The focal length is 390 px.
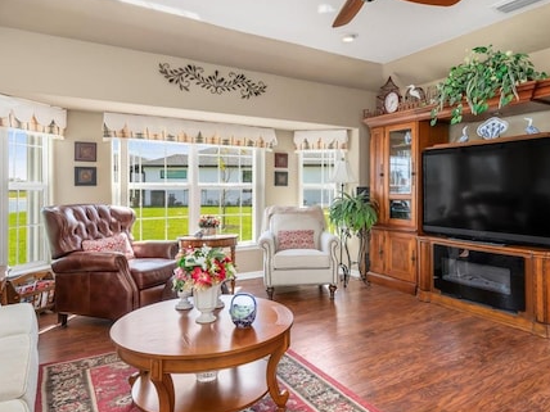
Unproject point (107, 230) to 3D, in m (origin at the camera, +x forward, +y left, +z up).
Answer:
(4.28, 1.75, -0.25)

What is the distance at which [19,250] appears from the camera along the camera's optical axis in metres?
4.33

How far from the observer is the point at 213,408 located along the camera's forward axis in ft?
6.92

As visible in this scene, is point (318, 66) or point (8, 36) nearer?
point (8, 36)

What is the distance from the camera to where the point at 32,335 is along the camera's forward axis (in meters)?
2.44

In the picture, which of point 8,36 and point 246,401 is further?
point 8,36

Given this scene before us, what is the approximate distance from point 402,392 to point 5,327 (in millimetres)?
2364

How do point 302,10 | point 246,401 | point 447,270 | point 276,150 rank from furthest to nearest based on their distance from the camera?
point 276,150 → point 447,270 → point 302,10 → point 246,401

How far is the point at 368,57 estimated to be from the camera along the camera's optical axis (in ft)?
15.2

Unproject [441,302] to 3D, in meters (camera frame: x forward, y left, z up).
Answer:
(4.17, -1.84, -1.06)

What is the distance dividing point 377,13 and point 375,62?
4.79 ft

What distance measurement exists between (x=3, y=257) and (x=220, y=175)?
8.46ft

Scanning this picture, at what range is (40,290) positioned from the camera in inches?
158

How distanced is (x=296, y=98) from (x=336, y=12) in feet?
5.24

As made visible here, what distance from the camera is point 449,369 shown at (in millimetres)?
2701

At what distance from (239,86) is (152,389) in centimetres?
332

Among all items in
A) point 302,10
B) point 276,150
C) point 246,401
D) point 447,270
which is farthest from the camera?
point 276,150

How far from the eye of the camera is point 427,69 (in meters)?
4.61

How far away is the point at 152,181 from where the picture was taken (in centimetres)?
518

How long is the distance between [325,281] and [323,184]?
1.87 m

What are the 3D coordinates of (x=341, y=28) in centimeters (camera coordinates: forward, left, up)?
(378, -68, 180)

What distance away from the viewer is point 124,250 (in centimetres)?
415

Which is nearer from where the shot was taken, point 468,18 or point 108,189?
point 468,18
